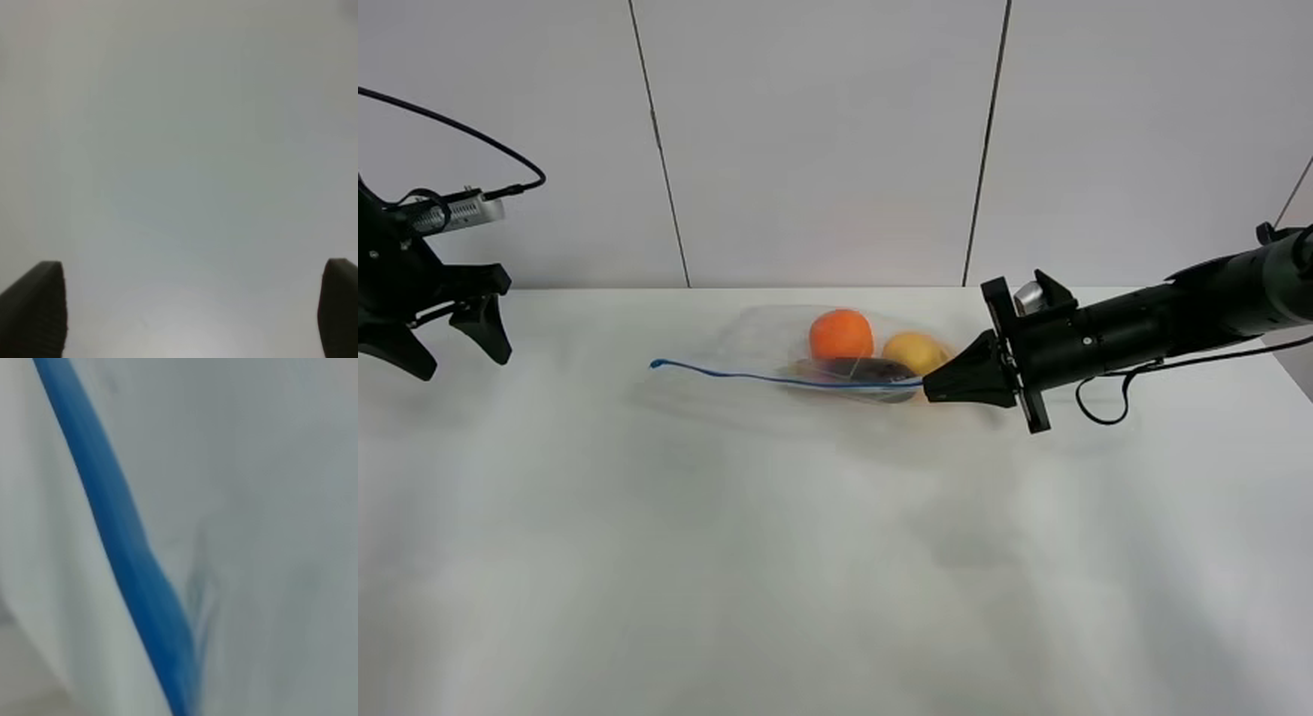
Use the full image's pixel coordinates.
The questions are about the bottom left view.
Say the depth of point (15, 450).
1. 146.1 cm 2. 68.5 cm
2. 68.5 cm
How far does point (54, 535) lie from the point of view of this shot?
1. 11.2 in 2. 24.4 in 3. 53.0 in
2. 24.4 in
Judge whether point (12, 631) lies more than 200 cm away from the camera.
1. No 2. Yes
1. No
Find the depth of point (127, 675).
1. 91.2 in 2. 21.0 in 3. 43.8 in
2. 21.0 in
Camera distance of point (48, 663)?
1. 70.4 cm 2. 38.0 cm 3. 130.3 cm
1. 70.4 cm
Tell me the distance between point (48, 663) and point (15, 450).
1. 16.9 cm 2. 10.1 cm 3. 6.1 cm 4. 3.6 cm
1. 16.9 cm
